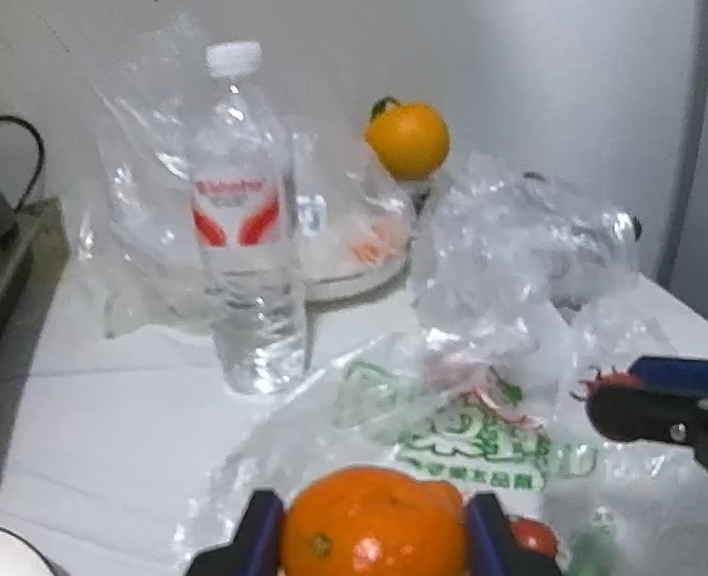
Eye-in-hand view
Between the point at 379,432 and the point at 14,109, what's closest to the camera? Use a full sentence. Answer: For the point at 379,432 versus the point at 14,109, closer to the camera is the point at 379,432.
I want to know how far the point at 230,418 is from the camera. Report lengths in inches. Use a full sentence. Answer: Relative to the camera, the point at 230,418 sits at a depth of 13.2 inches.
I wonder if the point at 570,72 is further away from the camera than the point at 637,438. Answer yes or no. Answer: yes
